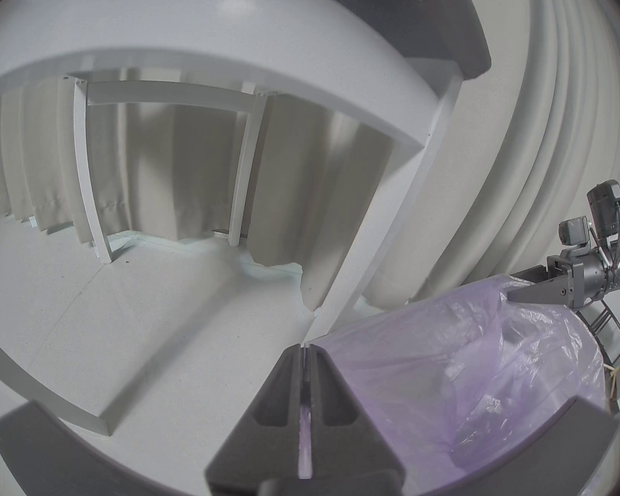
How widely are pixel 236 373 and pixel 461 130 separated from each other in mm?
570

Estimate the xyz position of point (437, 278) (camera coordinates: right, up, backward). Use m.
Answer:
(0.317, -0.076, -0.440)

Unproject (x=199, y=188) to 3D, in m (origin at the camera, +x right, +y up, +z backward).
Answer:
(-0.258, 0.140, -0.411)

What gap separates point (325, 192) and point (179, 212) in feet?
1.108

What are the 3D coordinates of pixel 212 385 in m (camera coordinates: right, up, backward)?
(-0.147, -0.211, -0.243)

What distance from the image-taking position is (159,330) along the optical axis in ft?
0.922

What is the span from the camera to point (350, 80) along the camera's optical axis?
68 millimetres

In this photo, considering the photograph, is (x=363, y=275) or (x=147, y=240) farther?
(x=147, y=240)

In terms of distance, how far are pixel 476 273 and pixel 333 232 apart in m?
0.364

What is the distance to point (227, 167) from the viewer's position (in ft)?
1.407

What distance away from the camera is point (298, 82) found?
0.198ft

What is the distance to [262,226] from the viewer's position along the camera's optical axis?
0.429 m

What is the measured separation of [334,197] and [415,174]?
0.686 feet

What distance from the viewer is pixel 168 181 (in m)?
0.357

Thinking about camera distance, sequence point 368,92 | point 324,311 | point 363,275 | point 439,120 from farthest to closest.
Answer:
point 324,311 → point 363,275 → point 439,120 → point 368,92

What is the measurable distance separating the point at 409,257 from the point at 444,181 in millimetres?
174

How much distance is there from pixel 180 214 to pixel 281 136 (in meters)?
0.295

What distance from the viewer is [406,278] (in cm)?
43.0

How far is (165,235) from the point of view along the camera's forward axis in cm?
42.5

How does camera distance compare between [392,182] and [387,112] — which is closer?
[387,112]

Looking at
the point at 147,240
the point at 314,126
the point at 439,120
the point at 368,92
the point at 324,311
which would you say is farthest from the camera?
the point at 147,240

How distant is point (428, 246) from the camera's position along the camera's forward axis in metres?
0.381

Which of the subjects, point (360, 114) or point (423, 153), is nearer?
point (360, 114)
